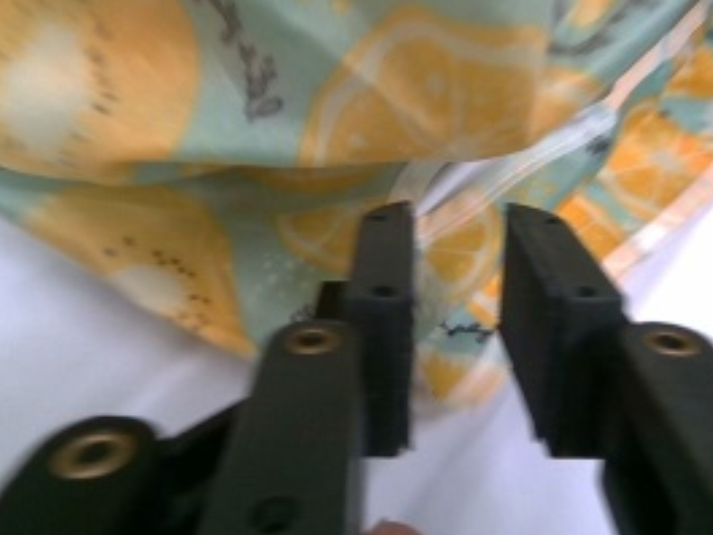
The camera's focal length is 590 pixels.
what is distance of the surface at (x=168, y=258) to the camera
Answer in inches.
4
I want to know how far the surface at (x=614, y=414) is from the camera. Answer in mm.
75
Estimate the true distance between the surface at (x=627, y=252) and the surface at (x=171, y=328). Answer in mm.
114
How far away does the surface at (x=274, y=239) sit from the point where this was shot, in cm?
12
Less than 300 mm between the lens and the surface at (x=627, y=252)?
Yes.
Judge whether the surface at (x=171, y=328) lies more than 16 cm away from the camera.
No.
